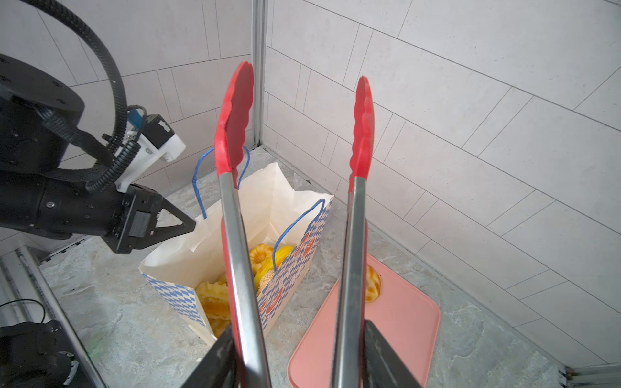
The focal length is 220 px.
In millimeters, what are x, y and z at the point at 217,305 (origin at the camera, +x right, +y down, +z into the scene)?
(-163, 178, 436)

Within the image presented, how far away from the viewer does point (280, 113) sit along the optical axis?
802mm

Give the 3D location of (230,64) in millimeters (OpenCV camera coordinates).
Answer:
(-213, -421, 675)

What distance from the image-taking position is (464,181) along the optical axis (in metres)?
0.53

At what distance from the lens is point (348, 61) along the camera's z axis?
1.850 ft

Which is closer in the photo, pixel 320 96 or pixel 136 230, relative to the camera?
pixel 136 230

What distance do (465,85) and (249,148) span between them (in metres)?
0.73

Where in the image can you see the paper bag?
(175, 292)

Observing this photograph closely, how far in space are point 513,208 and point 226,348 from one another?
660mm

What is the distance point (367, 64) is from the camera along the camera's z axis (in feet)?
1.77

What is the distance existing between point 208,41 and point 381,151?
21.89 inches

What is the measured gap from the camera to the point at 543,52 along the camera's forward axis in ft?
1.19

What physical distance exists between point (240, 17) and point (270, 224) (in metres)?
0.56

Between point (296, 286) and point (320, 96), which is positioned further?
point (320, 96)

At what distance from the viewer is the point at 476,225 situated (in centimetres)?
56.0

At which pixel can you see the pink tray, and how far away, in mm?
[396, 322], 558 mm

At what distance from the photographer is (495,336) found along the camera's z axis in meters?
0.59

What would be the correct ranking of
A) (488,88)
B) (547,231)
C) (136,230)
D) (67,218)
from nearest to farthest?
(67,218) → (136,230) → (488,88) → (547,231)

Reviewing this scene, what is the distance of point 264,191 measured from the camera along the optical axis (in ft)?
1.49
